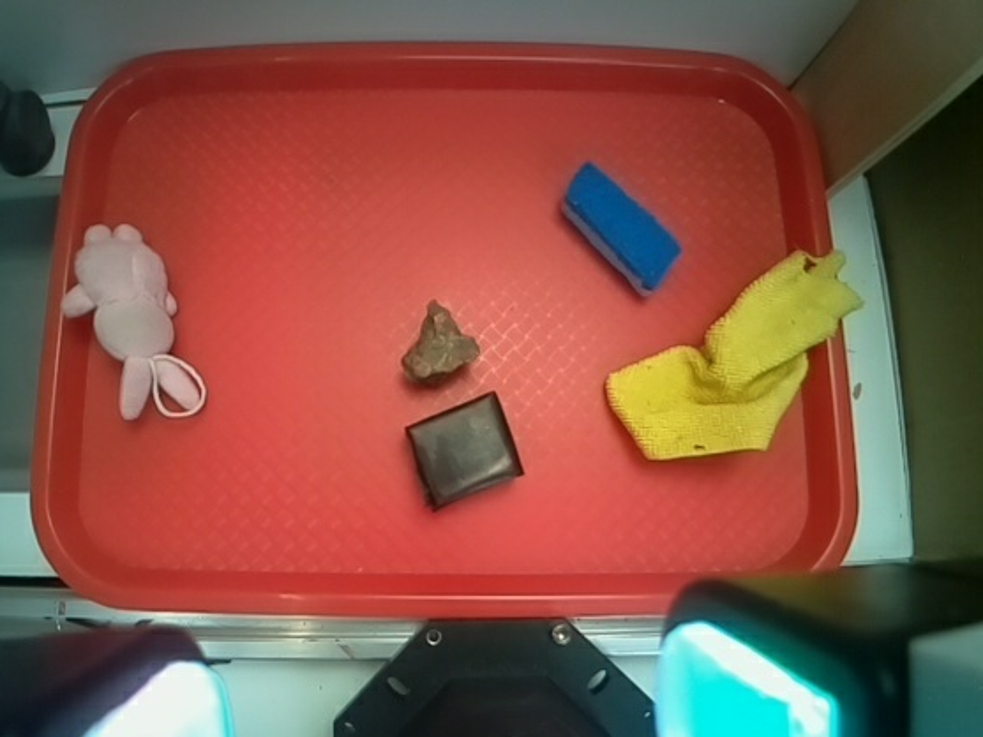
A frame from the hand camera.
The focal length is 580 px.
In reality, the blue sponge at 622,226 is 3.2 cm wide.
The estimated length of the blue sponge at 622,226 is 6.7 cm.
Measured across, the rock at 440,342 comes to 2.7 cm.
The direct distance between the rock at 440,342 and the shiny black cube at 465,450 works out to 5.1 cm.
The straight-line distance between the crumpled yellow cloth at 727,360 and the red tray at 353,513 is 19.6 cm.
